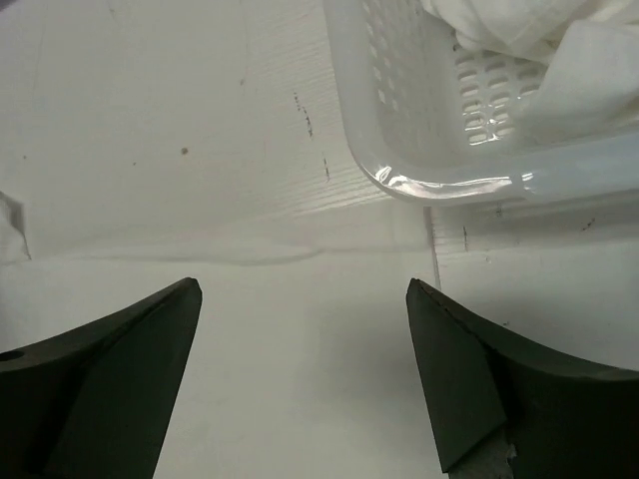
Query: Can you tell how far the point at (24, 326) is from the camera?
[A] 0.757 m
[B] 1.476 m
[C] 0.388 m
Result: C
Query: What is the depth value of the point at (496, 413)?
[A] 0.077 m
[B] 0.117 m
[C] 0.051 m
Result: A
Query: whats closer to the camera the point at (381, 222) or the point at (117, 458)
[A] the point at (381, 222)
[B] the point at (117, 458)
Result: B
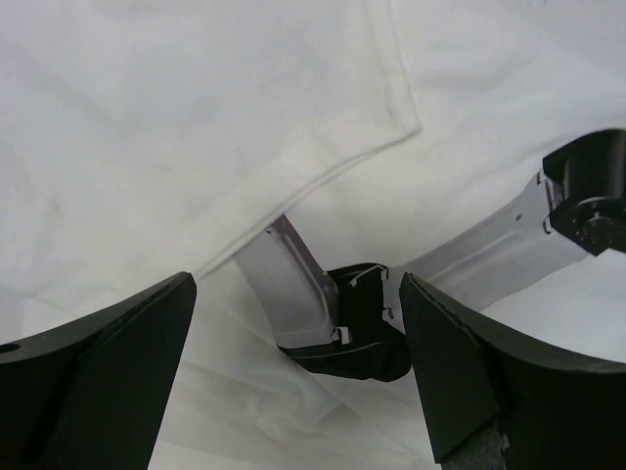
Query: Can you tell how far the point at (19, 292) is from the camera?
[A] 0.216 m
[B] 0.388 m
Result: A
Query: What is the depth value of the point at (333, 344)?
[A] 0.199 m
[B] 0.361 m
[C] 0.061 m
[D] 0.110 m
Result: A
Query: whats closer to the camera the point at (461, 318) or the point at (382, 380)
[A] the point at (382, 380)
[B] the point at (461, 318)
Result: B
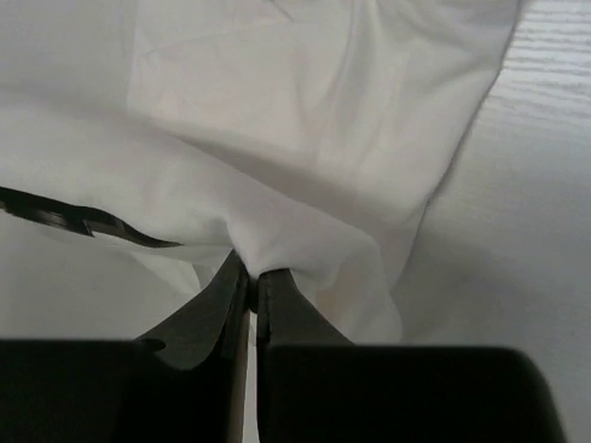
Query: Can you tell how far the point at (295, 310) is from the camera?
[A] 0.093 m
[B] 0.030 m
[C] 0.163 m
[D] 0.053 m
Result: A
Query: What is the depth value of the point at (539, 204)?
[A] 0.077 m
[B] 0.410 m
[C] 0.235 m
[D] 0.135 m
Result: C
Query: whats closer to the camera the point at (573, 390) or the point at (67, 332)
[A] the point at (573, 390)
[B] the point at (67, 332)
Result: A
